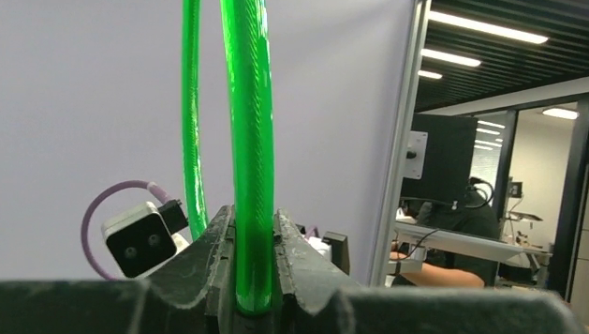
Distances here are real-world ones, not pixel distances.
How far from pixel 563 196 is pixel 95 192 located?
5539 mm

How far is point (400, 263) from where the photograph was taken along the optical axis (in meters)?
1.103

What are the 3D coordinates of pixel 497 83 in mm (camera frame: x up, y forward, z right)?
(1031, 5209, 2512)

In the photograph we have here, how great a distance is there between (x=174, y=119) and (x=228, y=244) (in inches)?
29.33

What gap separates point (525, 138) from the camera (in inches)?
225.75

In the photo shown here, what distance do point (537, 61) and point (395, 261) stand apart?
4219mm

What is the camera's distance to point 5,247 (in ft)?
2.418

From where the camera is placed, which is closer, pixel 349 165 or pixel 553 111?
pixel 349 165

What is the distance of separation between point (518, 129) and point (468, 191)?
5.577 metres

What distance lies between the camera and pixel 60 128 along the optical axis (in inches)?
29.79

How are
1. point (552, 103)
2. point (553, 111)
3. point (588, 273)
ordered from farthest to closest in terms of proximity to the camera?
1. point (553, 111)
2. point (552, 103)
3. point (588, 273)

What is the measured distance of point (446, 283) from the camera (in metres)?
1.267

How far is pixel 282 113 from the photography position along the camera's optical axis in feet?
2.793

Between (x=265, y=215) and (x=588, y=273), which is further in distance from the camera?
(x=588, y=273)

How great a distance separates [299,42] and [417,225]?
567mm

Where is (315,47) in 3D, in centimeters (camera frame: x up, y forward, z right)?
(25.5, 86.6, 4.2)

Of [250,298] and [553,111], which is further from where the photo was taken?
[553,111]

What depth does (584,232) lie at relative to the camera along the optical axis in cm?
476.8

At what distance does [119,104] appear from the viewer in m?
0.780

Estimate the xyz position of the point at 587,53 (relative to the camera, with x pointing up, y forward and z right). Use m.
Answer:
(1.107, 4.137, 2.835)

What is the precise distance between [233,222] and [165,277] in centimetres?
4.3

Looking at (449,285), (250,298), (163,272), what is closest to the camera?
(163,272)

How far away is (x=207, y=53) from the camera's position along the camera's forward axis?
2.676 feet
